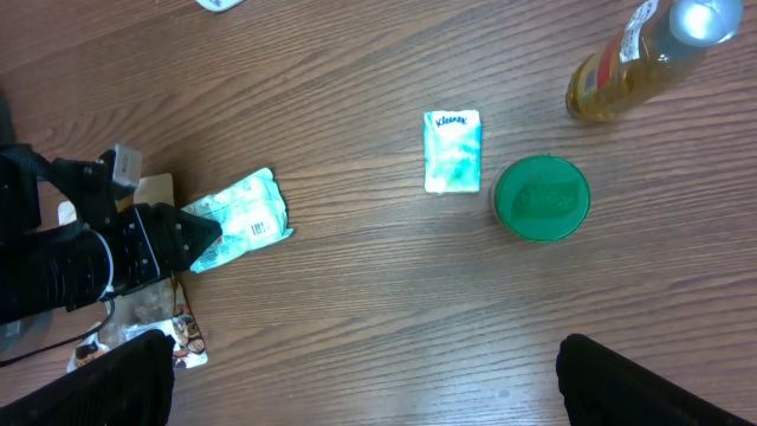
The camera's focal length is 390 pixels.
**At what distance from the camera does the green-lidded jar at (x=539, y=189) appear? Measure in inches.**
roughly 11.1 in

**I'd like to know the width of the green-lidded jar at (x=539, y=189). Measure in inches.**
roughly 2.6 in

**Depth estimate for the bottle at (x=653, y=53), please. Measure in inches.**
roughly 8.4 in

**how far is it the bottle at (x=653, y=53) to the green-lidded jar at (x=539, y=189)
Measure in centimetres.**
roughly 10.6 cm

